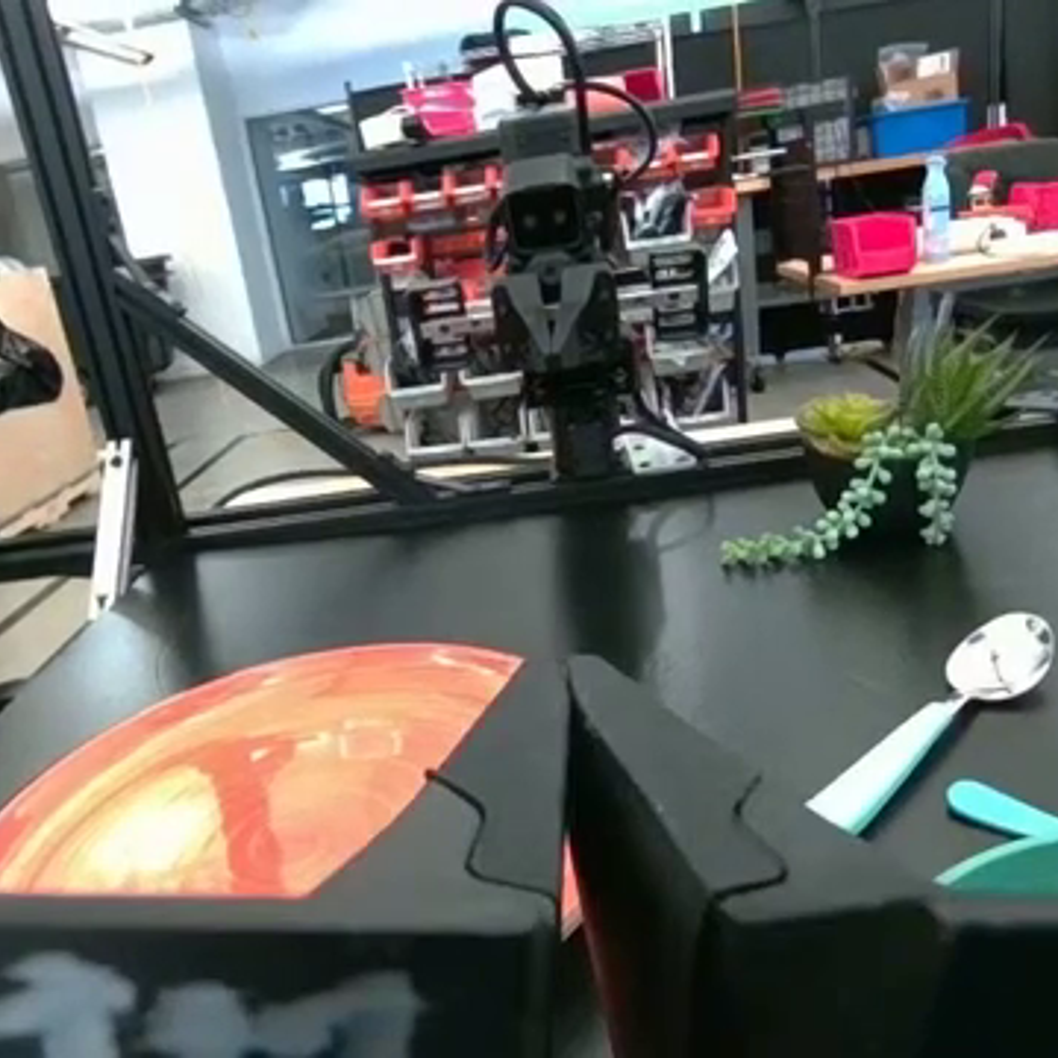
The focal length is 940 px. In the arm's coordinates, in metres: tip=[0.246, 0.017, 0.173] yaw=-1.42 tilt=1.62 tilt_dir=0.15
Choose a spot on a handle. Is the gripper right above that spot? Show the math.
Handle: pixel (856, 794)
Spot straight below the gripper: below the picture
Error right in the picture ≈ 0.110 m
Error up in the picture ≈ 0.210 m
Picture right, in the arm's axes = (cos(yaw), sin(yaw)) = (cos(-1.42), sin(-1.42)) = (0.150, -0.989)
Picture up, in the arm's axes = (-sin(yaw), cos(yaw)) = (0.989, 0.150)
Move = error right × picture right + error up × picture up = 0.110 × (0.150, -0.989) + 0.210 × (0.989, 0.150) = (0.224, -0.077) m
Goal = tip + move = (0.246, 0.017) + (0.224, -0.077) = (0.470, -0.060) m
Length of the move = √(0.224² + (-0.077)²) = 0.237 m
Lined up (within 0.02 m)? 0.237 ≥ 0.02, so no
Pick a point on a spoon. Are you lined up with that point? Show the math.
Spoon: pixel (1000, 662)
Spot straight below the gripper: below the picture
Error right in the picture ≈ 0.203 m
Error up in the picture ≈ 0.282 m
Picture right, in the arm's axes = (cos(yaw), sin(yaw)) = (cos(-1.42), sin(-1.42)) = (0.150, -0.989)
Picture up, in the arm's axes = (-sin(yaw), cos(yaw)) = (0.989, 0.150)
Move = error right × picture right + error up × picture up = 0.203 × (0.150, -0.989) + 0.282 × (0.989, 0.150) = (0.309, -0.158) m
Goal = tip + move = (0.246, 0.017) + (0.309, -0.158) = (0.555, -0.141) m
Length of the move = √(0.309² + (-0.158)²) = 0.347 m
Lined up (within 0.02 m)? 0.347 ≥ 0.02, so no
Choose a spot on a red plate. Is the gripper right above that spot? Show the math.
Red plate: pixel (221, 797)
Spot straight below the gripper: below the picture
Error right in the picture ≈ -0.154 m
Error up in the picture ≈ 0.271 m
Picture right, in the arm's axes = (cos(yaw), sin(yaw)) = (cos(-1.42), sin(-1.42)) = (0.150, -0.989)
Picture up, in the arm's axes = (-sin(yaw), cos(yaw)) = (0.989, 0.150)
Move = error right × picture right + error up × picture up = -0.154 × (0.150, -0.989) + 0.271 × (0.989, 0.150) = (0.245, 0.193) m
Goal = tip + move = (0.246, 0.017) + (0.245, 0.193) = (0.491, 0.210) m
Length of the move = √(0.245² + 0.193²) = 0.312 m
Lined up (within 0.02 m)? 0.312 ≥ 0.02, so no
